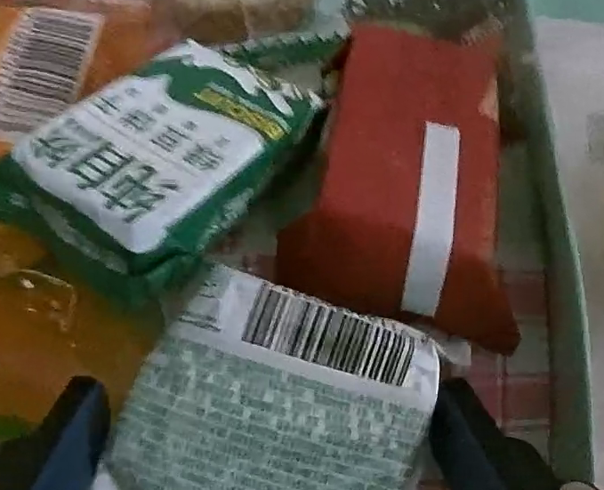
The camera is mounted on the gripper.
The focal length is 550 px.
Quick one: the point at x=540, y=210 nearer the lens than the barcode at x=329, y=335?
no
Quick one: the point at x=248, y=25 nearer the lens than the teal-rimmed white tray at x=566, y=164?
no
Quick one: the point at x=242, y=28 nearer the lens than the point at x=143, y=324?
no
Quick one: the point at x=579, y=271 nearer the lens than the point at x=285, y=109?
yes
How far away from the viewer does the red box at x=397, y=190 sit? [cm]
11.5
